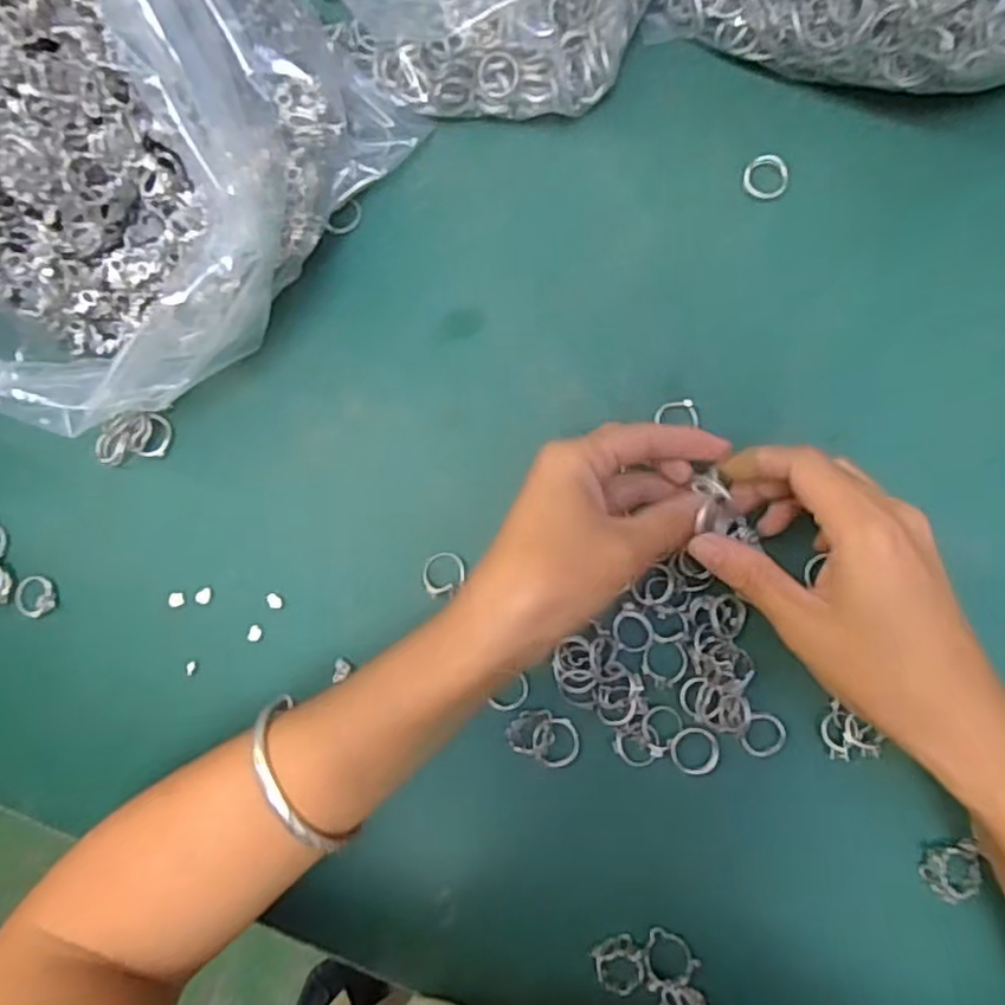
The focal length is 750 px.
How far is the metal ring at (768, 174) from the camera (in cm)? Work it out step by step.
Endpoints: (765, 153), (765, 202)
Actual span ≈ 2.5 cm
Apparent span = 202 - 153 = 49 px
Depth = focal length * actual span / apparent span = 750 * 2.5 / 49 = 38.3 cm
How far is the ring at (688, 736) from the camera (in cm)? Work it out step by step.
Endpoints: (668, 751), (720, 751)
Actual span ≈ 2.4 cm
Apparent span = 720 - 668 = 52 px
Depth = focal length * actual span / apparent span = 750 * 2.4 / 52 = 34.6 cm
